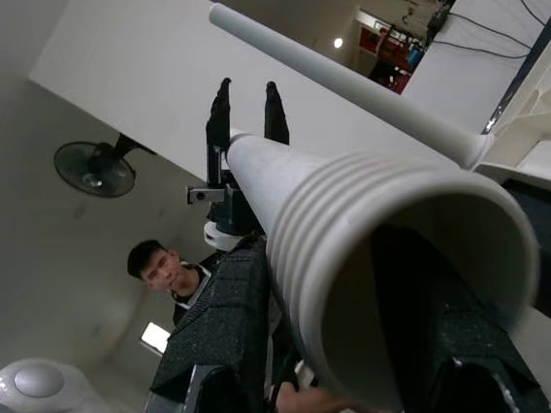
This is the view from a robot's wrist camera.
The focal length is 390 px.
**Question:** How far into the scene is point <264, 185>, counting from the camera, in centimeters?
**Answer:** Roughly 11.0 cm

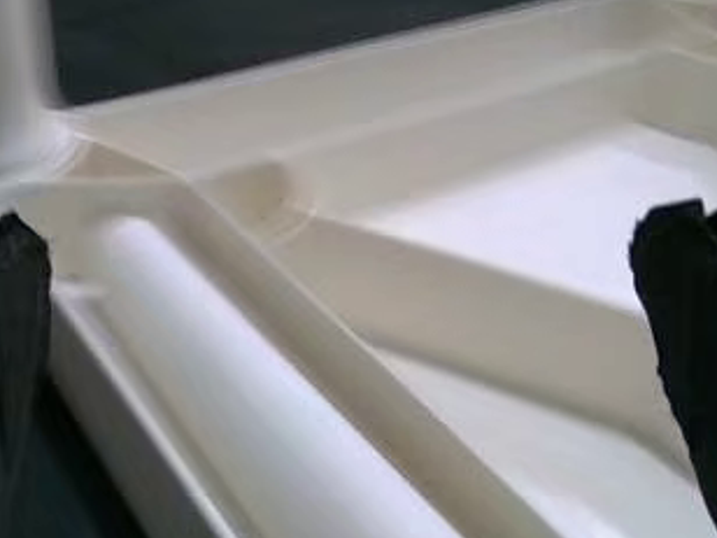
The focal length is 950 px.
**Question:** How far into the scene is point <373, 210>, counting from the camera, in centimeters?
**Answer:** Roughly 30.5 cm

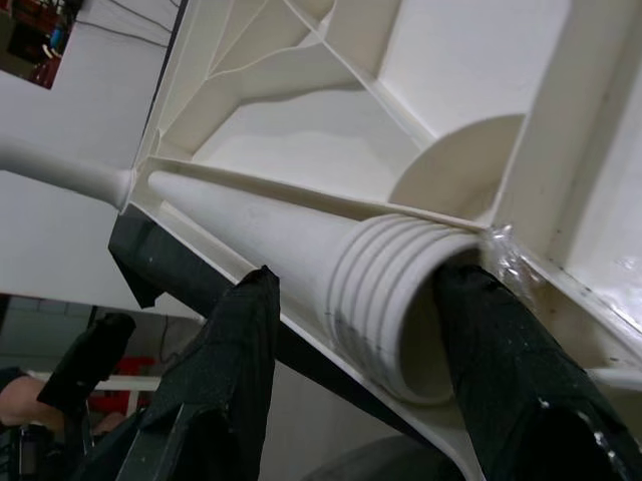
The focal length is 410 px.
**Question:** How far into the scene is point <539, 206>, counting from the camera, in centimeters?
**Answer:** Roughly 9.7 cm

